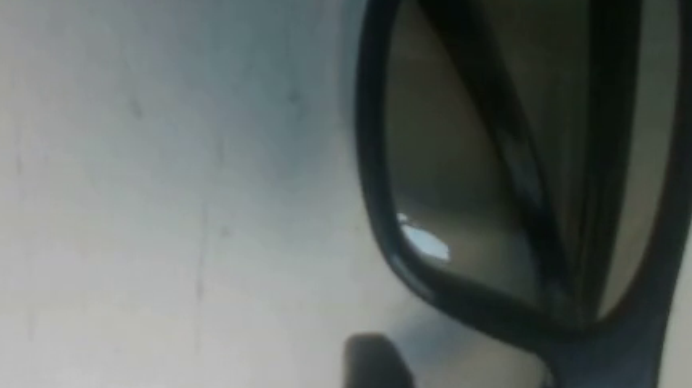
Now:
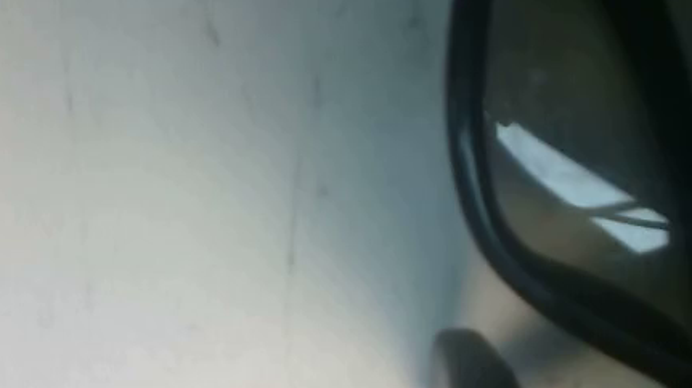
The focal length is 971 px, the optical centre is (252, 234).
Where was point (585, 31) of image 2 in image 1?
[412, 108]
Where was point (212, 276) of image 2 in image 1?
[133, 306]
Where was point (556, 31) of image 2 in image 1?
[392, 108]
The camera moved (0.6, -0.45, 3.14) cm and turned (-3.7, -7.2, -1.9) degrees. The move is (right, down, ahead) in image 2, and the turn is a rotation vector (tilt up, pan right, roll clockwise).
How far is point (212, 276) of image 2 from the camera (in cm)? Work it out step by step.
In image 1: (133, 306)
Lens distortion: small
Without the rotation = (133, 306) rotated by (3.7, 7.2, 1.9) degrees = (255, 241)
Parallax in x = 255 - 212 = 43 px
Pixels from centre = 255 - 252 = 3 px
Depth = (focal length · move right - pixels from centre · move ahead) / parallax = (971 · 0.6 - 3 · 3.14) / 43 = (582.6 - 9.42) / 43 = 573.18 / 43 = 13.3 cm
